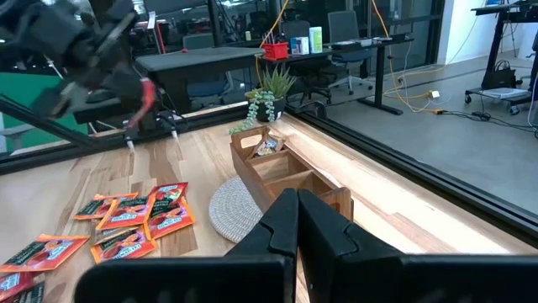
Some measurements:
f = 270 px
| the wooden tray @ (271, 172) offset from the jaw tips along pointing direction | 28.3 centimeters |
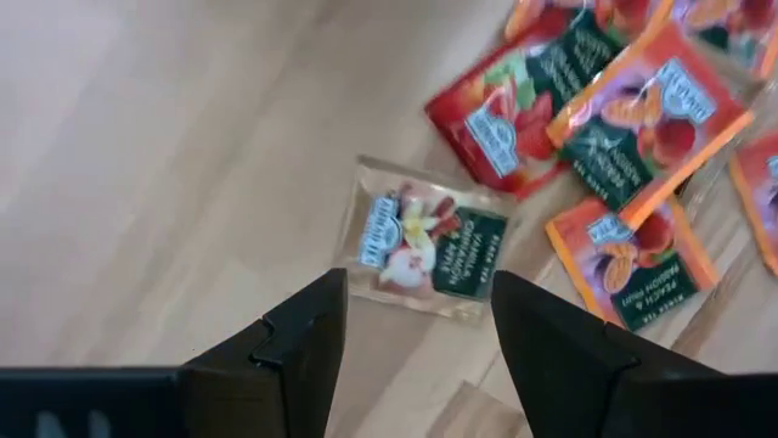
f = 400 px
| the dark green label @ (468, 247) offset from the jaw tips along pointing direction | 7.8 centimeters |
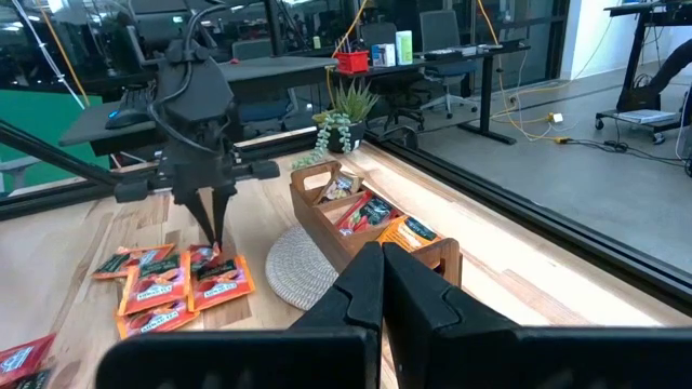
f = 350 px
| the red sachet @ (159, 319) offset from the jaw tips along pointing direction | 17.1 centimeters |
